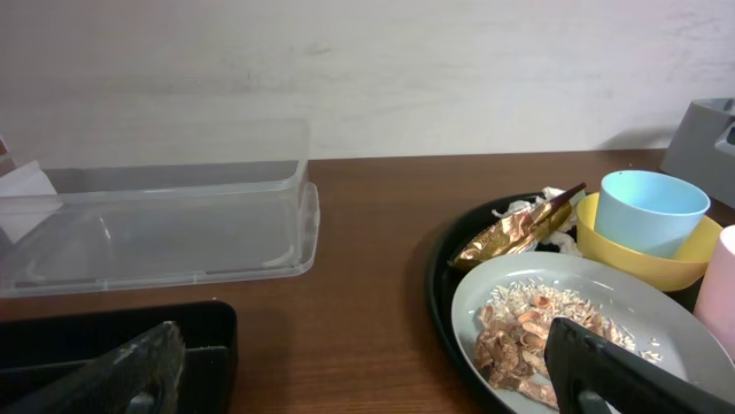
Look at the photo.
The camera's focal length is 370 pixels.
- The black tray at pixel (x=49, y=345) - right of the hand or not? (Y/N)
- N
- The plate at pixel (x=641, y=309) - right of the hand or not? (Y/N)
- Y
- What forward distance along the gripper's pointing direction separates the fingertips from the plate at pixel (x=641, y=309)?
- 17.6 cm forward.
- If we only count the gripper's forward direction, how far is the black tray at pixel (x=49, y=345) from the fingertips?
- About 13.5 cm along the axis.
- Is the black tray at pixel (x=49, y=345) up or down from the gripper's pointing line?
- Move the gripper down.
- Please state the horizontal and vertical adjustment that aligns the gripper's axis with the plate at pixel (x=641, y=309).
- It's 23.4 cm right and 14.5 cm down.
